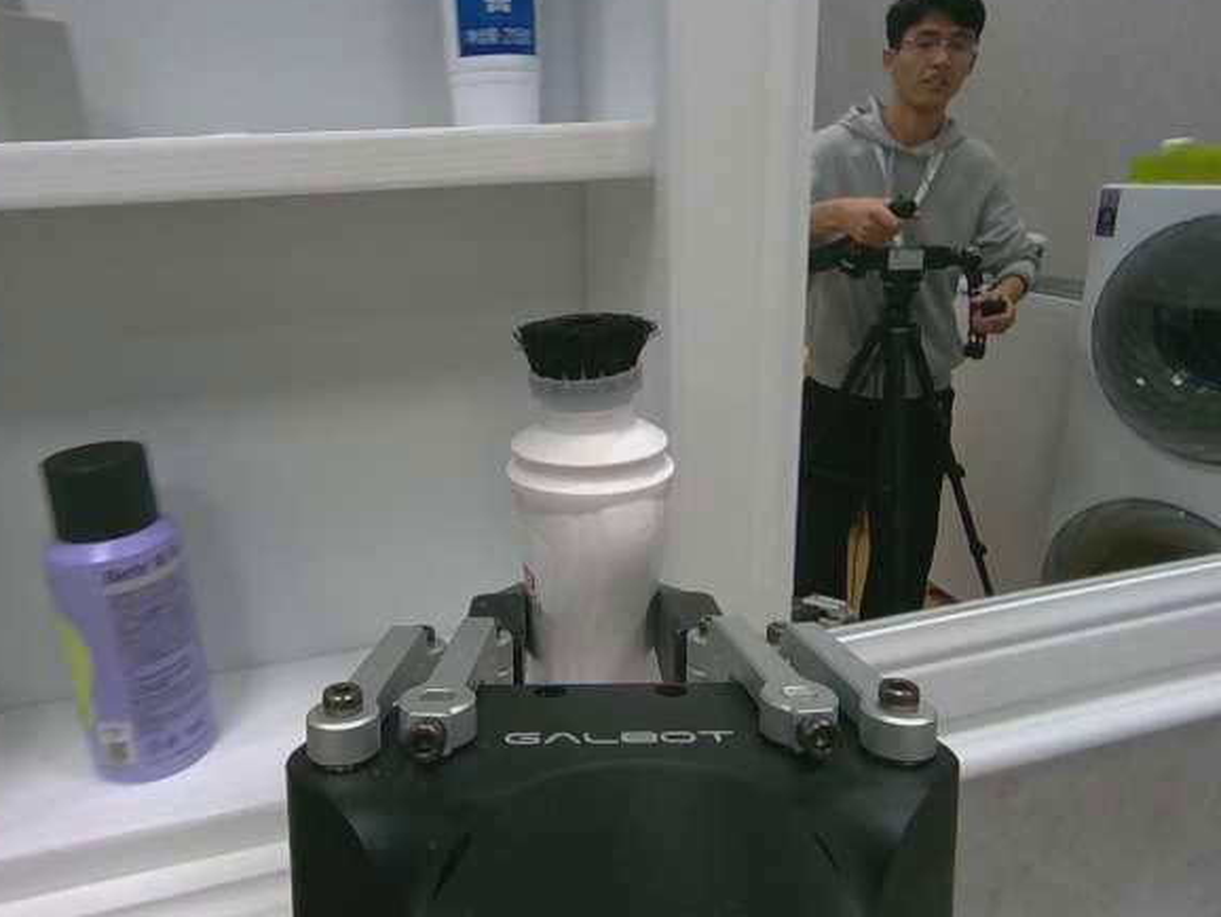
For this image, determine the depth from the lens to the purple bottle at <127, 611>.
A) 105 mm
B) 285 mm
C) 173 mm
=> B
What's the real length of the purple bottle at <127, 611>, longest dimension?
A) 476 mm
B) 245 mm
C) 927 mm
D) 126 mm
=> D
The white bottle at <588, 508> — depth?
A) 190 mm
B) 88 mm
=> A
